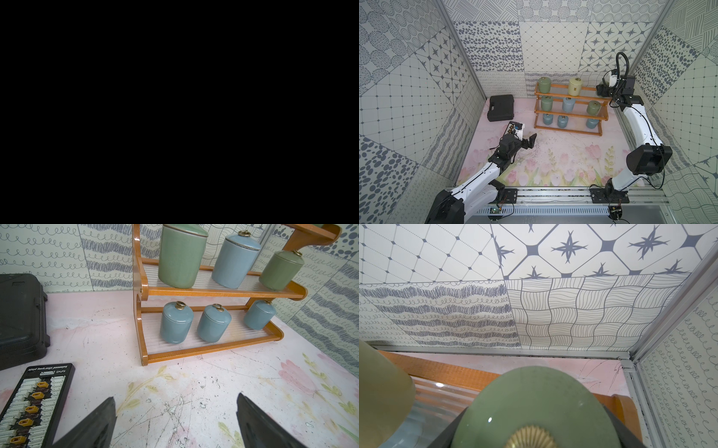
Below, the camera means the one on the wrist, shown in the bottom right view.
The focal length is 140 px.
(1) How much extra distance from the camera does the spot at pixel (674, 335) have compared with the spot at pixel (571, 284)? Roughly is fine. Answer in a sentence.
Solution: The gap is 55 mm.
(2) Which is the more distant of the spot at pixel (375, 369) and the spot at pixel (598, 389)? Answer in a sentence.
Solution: The spot at pixel (598, 389), it's more distant.
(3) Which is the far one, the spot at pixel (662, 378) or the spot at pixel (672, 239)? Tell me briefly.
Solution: The spot at pixel (662, 378).
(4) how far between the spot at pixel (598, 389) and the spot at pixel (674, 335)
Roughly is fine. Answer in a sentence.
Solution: It's about 226 mm.
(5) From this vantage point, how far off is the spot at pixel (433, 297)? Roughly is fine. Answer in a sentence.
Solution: I'd say 367 mm.
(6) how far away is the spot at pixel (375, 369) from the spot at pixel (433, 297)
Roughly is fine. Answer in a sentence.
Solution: That's roughly 315 mm.
